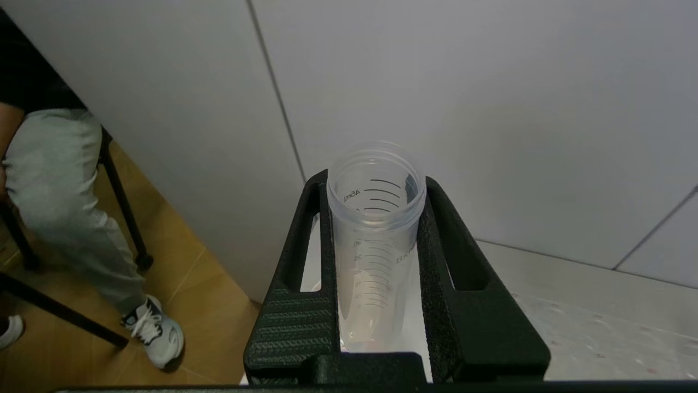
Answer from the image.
[request] From where the camera stands, is the empty graduated test tube at <375, 239> or point <91, 134> closer?
A: point <91, 134>
B: the empty graduated test tube at <375, 239>
[reply] B
[request] From where the camera stands, is point <617, 87> or point <62, 173> closer?
A: point <617, 87>
B: point <62, 173>
[reply] A
[request] From where the camera stands, is point <69, 316> or point <291, 64> closer?
A: point <69, 316>
B: point <291, 64>
[reply] B
[request] From where the camera stands, is point <295, 29> or point <529, 364> closer?
A: point <529, 364>
B: point <295, 29>
[reply] A
[request] Determine the distance from point <291, 64> to the empty graduated test tube at <375, 239>.
A: 30.7 centimeters
B: 90.6 centimeters
C: 52.7 centimeters
[reply] A
[request] Kindly provide the distance between point <529, 364> and point <69, 316>.
A: 131.3 centimeters
B: 215.2 centimeters
[reply] A
[request] how far away is point <62, 173> from point <617, 87>
A: 128.0 centimeters
B: 36.5 centimeters
C: 55.5 centimeters
D: 84.3 centimeters
[reply] A
[request] What's the length of the vector from point <295, 29> to point <91, 134>?
A: 22.4 centimeters
B: 118.7 centimeters
C: 39.0 centimeters
D: 68.1 centimeters
[reply] B
